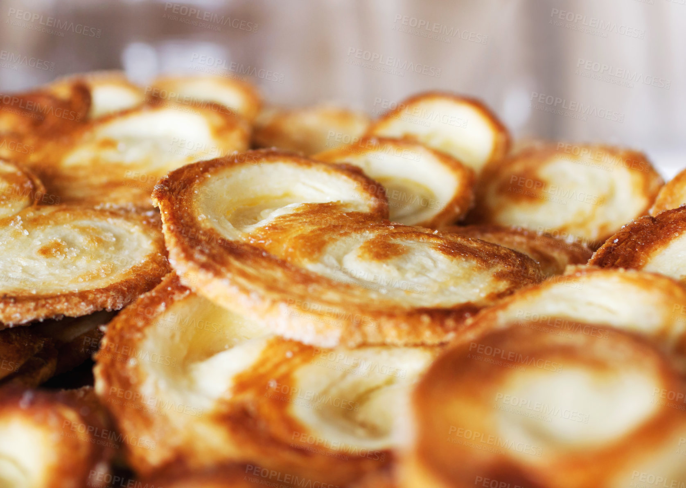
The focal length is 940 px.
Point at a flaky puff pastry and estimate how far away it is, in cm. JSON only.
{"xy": [323, 253], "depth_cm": 20.5}
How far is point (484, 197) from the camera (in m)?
0.28
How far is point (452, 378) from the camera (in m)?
0.16
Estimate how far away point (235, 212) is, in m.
0.22
